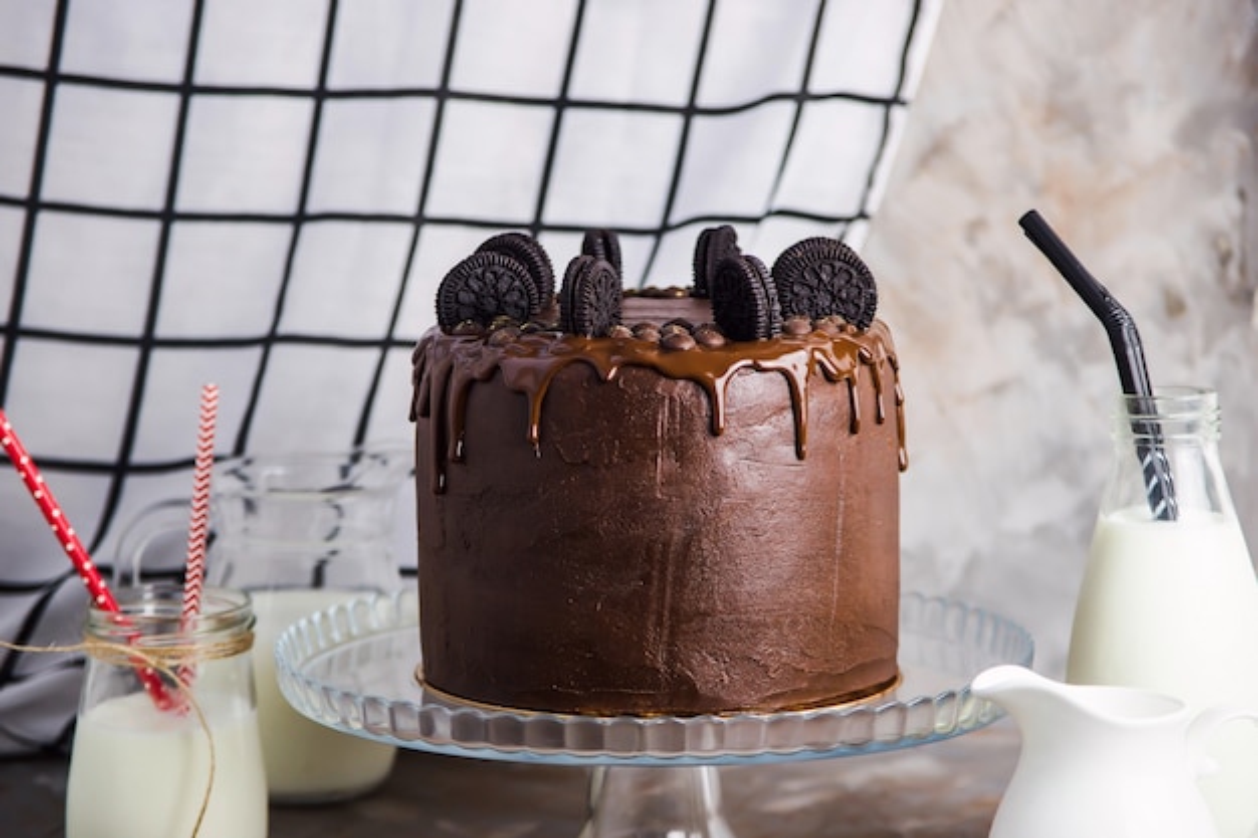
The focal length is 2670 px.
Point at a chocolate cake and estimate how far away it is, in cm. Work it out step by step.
Location: (658, 481)
Opposite edges: (416, 477), (895, 489)
Size in pixels = sqrt((895 - 416)^2 + (489 - 477)^2) = 479 px
True size: about 18.0 cm
Distance from the camera = focal length * true size / size in pixels = 2670 * 18.0 / 479 = 100.3 cm
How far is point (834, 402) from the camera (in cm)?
101.1
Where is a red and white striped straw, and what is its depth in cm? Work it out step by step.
Location: (199, 525)
Opposite edges: (187, 686), (212, 384)
Size in pixels = sqrt((212 - 187)^2 + (686 - 384)^2) = 303 px
True size: about 12.3 cm
Distance from the camera = focal length * true size / size in pixels = 2670 * 12.3 / 303 = 108.4 cm
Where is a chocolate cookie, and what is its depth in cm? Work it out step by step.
Location: (826, 282)
Opposite edges: (774, 262), (877, 304)
Size in pixels = sqrt((877 - 774)^2 + (304 - 262)^2) = 111 px
True size: about 4.3 cm
Distance from the camera = focal length * true size / size in pixels = 2670 * 4.3 / 111 = 103.4 cm
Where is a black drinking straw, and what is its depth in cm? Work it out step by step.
Location: (1122, 354)
Opposite edges: (1033, 210), (1178, 515)
Size in pixels = sqrt((1178 - 1033)^2 + (515 - 210)^2) = 338 px
True size: about 13.3 cm
Distance from the camera = focal length * true size / size in pixels = 2670 * 13.3 / 338 = 105.1 cm
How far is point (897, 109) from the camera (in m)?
1.316
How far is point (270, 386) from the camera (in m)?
1.261
